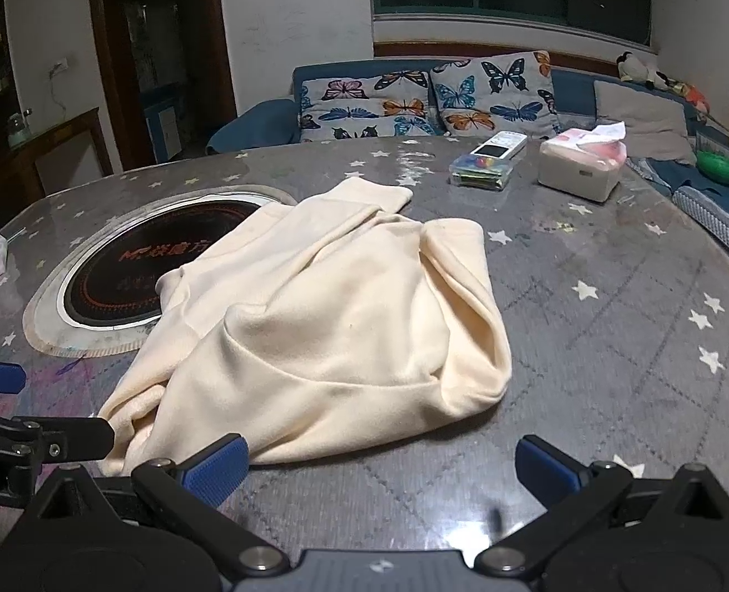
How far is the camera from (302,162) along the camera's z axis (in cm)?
56.9

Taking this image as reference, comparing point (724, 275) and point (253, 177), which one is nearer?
point (724, 275)

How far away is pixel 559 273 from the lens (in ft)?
0.99

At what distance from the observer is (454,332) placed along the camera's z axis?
24.1 centimetres

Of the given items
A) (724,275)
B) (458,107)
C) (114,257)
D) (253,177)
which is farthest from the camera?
(458,107)

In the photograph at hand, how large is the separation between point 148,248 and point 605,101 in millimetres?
2246

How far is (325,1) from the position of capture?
69.82 inches

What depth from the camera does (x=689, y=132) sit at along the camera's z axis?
1.70m

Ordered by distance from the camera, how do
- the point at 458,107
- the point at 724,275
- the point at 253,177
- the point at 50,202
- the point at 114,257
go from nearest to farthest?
1. the point at 724,275
2. the point at 114,257
3. the point at 253,177
4. the point at 50,202
5. the point at 458,107

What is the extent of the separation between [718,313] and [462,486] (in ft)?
0.88

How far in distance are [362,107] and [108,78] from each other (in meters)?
1.67

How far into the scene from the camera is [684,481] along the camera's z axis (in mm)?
61

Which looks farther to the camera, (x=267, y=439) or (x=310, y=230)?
(x=310, y=230)

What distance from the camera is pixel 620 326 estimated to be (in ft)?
0.81

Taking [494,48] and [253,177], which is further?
[494,48]

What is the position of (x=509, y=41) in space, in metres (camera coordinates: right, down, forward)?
(0.881, -1.631, 2.136)

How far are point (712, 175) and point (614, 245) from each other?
1.92 metres

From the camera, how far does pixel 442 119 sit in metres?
1.85

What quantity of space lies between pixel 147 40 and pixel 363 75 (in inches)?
110.03

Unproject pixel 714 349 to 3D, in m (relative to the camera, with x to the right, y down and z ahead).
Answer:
(0.251, 0.031, 0.216)

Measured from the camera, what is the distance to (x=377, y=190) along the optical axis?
41.9cm

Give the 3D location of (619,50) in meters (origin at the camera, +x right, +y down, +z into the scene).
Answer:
(1.702, -1.753, 2.073)

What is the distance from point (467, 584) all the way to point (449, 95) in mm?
2080
